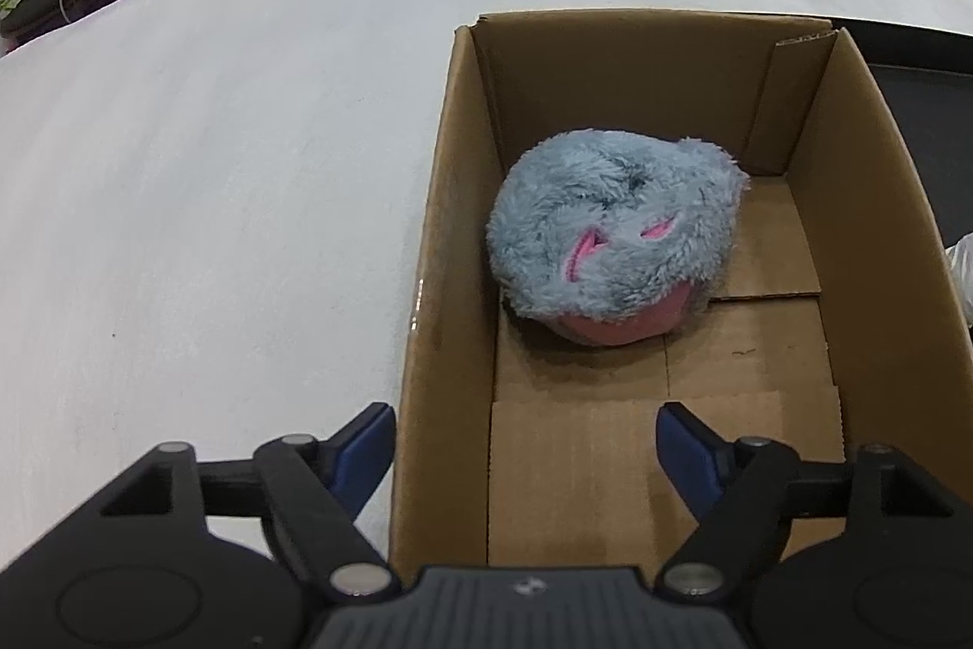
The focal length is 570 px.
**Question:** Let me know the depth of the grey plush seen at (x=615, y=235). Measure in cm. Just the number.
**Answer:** 18.8

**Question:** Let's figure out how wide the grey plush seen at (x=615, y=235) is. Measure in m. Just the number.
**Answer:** 0.084

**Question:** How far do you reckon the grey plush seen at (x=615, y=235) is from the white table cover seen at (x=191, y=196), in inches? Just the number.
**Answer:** 11.3

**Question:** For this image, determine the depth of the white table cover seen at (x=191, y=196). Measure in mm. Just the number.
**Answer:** 326

